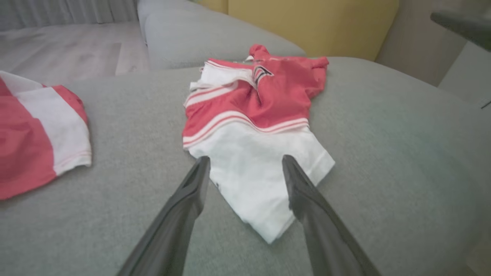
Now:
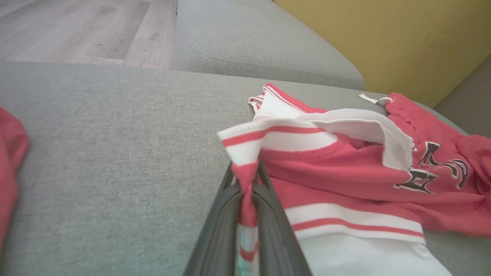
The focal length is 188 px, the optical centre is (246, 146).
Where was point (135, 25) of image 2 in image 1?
[113, 64]
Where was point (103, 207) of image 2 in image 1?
[129, 117]
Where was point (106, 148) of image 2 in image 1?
[123, 101]
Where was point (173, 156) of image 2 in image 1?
[159, 98]
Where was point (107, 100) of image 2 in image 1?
[117, 86]
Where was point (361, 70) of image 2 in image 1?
[304, 46]
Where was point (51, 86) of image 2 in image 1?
[82, 87]
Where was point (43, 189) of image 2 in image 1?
[98, 116]
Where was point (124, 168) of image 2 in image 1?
[135, 105]
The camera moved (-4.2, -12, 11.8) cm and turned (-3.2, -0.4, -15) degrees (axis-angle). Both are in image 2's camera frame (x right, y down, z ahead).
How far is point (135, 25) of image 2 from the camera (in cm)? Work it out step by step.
In image 1: (113, 64)
Lens distortion: small
Without the rotation = (113, 64) rotated by (3.2, 0.4, 15) degrees = (139, 19)
Parallax in y = 19 - 25 = -6 px, too small to triangulate
Depth by eye ~ 121.6 cm
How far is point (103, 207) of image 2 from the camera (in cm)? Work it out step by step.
In image 1: (129, 117)
Lens distortion: small
Without the rotation = (129, 117) rotated by (3.2, 0.4, 15) degrees = (142, 77)
Parallax in y = 77 - 207 = -130 px
Pixels from centre = 77 - 146 = -69 px
Depth = (focal length * move down - pixels from centre * move ahead) / parallax = (188 * (-12) - (-69) * 11.8) / (-130) = (-2256 - (-814.2)) / (-130) = -1441.8 / (-130) = 11.1 cm
